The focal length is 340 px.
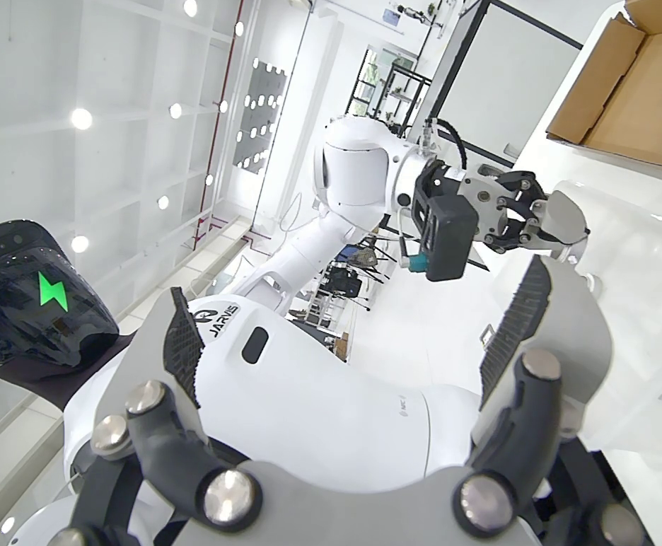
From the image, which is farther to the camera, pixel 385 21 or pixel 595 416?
pixel 385 21

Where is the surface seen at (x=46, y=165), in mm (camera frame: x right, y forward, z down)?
(-2965, 3650, -1115)

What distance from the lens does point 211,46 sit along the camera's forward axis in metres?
5.37

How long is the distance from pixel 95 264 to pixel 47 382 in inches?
207.89

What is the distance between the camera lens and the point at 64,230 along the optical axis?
13.684ft

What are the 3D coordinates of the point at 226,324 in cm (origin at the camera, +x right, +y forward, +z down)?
(-13.8, 45.1, 6.8)

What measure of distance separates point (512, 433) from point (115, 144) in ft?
17.66

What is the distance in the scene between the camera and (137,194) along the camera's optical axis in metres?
5.01

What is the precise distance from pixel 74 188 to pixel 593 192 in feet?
16.44

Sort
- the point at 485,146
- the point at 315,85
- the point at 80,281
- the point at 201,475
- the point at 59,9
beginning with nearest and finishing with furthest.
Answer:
1. the point at 201,475
2. the point at 80,281
3. the point at 485,146
4. the point at 59,9
5. the point at 315,85

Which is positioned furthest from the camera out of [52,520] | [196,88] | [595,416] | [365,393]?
[196,88]

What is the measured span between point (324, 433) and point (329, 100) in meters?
6.60

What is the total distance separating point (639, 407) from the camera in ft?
0.77

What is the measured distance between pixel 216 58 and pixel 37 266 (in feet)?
20.75

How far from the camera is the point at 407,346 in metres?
3.45

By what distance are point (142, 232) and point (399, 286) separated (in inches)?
159.70

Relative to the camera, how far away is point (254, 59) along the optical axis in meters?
6.11

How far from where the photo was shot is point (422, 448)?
438 mm

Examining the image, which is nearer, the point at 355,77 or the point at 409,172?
the point at 409,172

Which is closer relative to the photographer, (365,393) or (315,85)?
(365,393)

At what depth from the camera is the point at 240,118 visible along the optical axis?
6332mm

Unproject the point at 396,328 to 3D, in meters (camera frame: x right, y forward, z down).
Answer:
(0.699, 3.872, 0.650)

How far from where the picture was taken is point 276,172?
6.53m
